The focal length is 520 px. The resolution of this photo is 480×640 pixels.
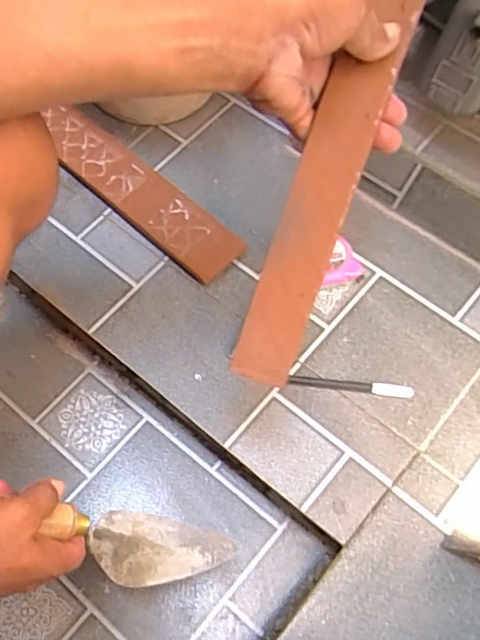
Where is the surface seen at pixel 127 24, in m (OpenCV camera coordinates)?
(-0.065, -0.158, 0.304)

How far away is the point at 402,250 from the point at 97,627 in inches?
21.91

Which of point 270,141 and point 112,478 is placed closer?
point 112,478

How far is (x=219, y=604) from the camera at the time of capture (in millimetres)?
512

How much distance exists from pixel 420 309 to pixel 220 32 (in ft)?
1.380

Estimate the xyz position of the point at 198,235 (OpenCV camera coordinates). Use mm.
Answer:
(-54, -95, 633)

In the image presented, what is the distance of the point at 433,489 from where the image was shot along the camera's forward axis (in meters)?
0.549

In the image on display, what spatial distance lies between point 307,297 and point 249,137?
40.3cm

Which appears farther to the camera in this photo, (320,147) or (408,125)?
(408,125)

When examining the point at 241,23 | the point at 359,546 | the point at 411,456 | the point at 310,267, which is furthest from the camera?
the point at 411,456

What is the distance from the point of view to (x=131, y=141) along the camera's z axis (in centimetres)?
71.6

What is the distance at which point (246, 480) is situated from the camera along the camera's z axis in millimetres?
582

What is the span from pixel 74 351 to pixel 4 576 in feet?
1.245

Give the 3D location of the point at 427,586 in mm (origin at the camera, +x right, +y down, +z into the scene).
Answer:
(174, 255, 500)

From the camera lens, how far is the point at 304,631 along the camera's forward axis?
1.502 ft

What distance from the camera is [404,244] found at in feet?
2.276

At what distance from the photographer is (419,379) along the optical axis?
0.605 m

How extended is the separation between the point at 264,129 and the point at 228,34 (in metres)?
0.439

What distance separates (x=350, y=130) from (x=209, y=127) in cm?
37.4

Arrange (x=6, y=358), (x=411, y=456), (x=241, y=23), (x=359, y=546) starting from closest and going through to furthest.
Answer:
1. (x=241, y=23)
2. (x=359, y=546)
3. (x=411, y=456)
4. (x=6, y=358)

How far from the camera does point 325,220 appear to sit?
1.392ft

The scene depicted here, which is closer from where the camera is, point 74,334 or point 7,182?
point 7,182

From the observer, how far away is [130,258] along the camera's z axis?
62.4 cm
